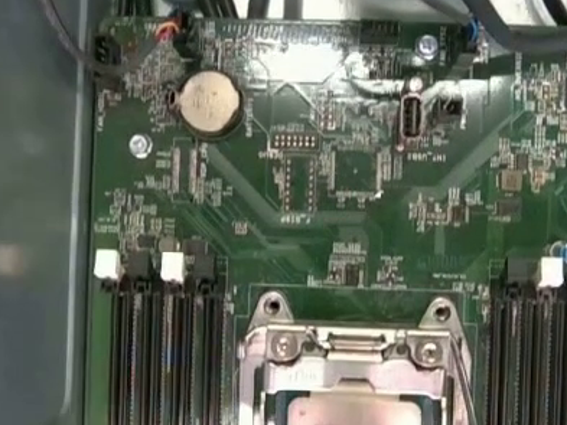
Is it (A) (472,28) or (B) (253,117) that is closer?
(A) (472,28)

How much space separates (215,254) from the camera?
19.1cm

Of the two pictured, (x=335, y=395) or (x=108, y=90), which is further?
(x=108, y=90)

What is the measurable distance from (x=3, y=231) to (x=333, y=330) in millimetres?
99

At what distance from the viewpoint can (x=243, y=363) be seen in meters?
0.186

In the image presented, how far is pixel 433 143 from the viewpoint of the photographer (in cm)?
18.9

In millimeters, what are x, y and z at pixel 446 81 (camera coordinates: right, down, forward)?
(54, -43, 191)

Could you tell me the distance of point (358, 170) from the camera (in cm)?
19.0

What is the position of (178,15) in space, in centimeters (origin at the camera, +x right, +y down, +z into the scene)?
(-3.2, -6.0, 18.1)

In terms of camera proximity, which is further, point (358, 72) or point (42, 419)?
point (358, 72)

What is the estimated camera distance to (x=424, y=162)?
0.620 ft

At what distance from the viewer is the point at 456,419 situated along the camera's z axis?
17.7 cm

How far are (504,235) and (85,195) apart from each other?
14.0 centimetres

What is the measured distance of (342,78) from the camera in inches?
7.62

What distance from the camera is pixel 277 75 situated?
196mm

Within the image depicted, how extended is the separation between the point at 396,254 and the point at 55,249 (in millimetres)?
107

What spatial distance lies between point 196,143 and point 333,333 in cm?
7.8
